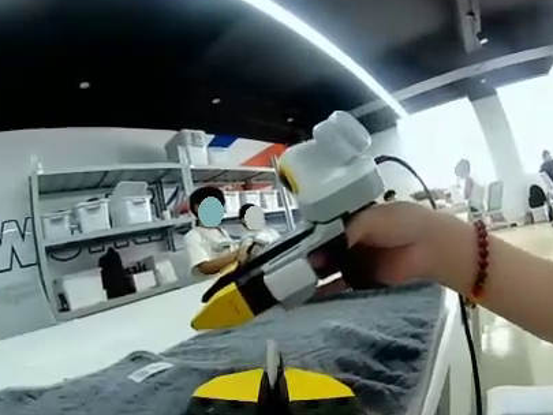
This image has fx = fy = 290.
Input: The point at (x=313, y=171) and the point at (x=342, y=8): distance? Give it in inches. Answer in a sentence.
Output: The real-world distance between the point at (x=313, y=171) and the point at (x=342, y=8) is approximately 121.8in.
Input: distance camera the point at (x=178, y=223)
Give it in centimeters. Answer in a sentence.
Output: The camera is separated from the point at (x=178, y=223) by 266.2cm.
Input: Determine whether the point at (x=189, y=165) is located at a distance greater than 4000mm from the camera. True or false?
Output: false
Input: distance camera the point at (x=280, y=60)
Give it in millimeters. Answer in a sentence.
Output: The z-distance from the camera to the point at (x=280, y=60) is 3161mm.
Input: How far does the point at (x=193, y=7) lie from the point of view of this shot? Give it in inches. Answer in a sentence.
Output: Looking through the camera, the point at (x=193, y=7) is about 78.8in away.
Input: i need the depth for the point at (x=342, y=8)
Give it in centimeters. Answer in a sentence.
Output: The point at (x=342, y=8) is at a depth of 242.7cm.
